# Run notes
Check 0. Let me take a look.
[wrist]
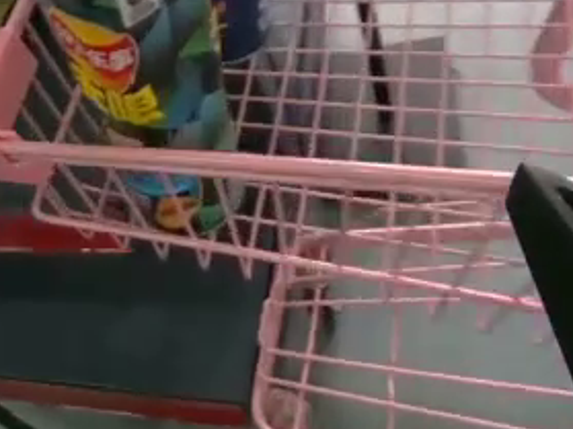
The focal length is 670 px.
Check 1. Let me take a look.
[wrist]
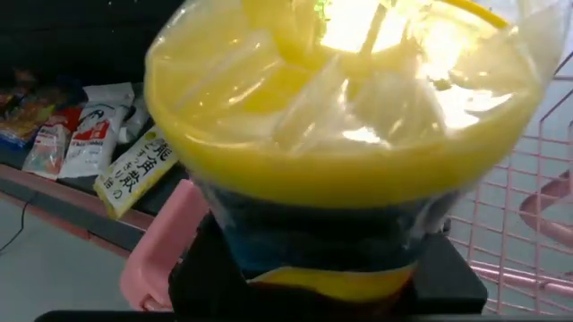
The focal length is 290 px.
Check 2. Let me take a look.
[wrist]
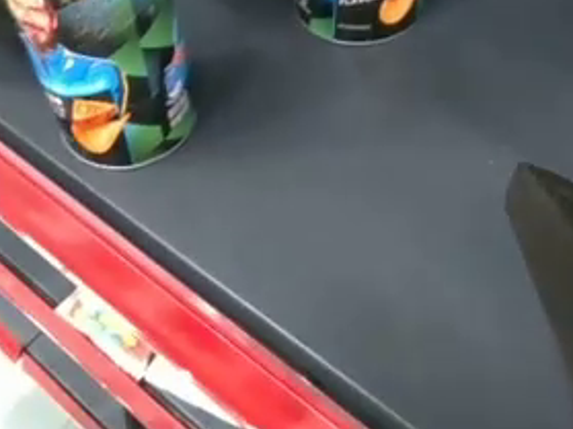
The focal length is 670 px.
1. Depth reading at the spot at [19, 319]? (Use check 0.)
The camera is 98.2 centimetres from the spot at [19, 319].
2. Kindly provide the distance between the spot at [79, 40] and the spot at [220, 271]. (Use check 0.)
Best guess: 70.8 centimetres.
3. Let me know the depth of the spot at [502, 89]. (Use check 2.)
I'd say 32.8 centimetres.
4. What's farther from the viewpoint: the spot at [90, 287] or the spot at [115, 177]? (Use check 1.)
Farther: the spot at [90, 287]
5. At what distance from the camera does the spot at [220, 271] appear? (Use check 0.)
Maybe 94.4 centimetres.
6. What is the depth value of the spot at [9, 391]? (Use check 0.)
It's about 97.3 centimetres away.
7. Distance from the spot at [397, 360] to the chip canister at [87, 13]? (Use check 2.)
About 16.4 centimetres, straight-line.
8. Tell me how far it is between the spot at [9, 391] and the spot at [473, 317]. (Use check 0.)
Approximately 68.3 centimetres.
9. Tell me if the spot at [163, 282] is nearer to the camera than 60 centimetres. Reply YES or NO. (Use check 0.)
NO
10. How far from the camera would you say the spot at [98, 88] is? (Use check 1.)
65.7 centimetres.
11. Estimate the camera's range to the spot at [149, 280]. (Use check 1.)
The camera is 16.9 centimetres from the spot at [149, 280].
